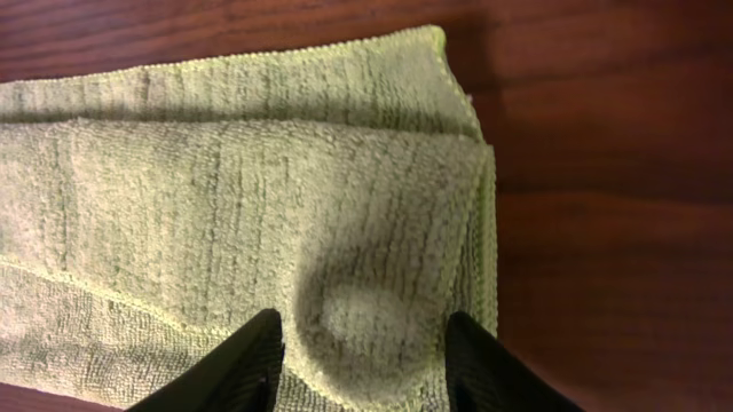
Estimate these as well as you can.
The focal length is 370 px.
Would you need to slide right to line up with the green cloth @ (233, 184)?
no
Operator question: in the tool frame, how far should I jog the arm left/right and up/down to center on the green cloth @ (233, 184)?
0.041 meters left, 0.028 meters up
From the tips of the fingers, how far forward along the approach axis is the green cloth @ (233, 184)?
0.037 meters
